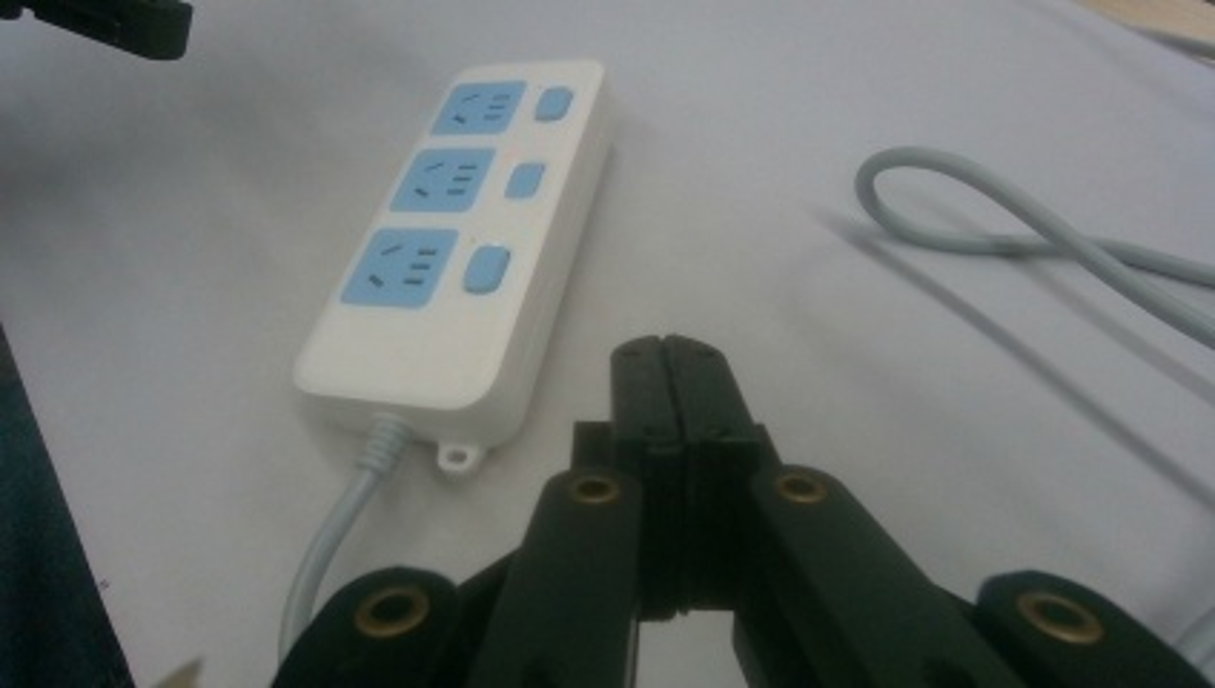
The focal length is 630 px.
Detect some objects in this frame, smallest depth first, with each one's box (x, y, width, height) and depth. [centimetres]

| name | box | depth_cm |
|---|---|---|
| grey cable | [278, 413, 132, 246] | 18.4 |
| white power strip | [295, 60, 315, 413] | 19.5 |
| grey cable | [854, 146, 361, 201] | 22.4 |

